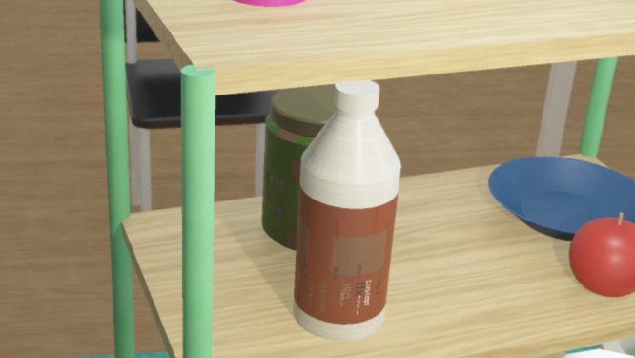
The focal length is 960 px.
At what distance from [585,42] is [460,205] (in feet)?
1.026

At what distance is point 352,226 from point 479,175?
0.328m

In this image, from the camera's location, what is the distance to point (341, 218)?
25.77 inches

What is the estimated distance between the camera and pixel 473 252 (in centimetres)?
82.3

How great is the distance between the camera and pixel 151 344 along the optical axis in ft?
7.565

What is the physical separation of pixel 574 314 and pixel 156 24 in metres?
0.393

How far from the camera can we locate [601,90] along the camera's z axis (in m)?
0.973

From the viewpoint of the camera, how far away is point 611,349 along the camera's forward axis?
3.465 feet

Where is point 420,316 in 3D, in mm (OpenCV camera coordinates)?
(79, 105, 736)

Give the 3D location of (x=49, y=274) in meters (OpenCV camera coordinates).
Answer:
(-0.717, 0.255, 2.539)

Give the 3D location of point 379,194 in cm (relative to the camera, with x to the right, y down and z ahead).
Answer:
(4.2, 1.0, 65.2)

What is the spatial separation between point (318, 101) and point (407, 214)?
15.6cm

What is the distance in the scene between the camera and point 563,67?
266.1cm

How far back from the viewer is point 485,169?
0.966m

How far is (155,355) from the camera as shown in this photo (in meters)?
1.073

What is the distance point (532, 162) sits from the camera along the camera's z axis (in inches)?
36.83
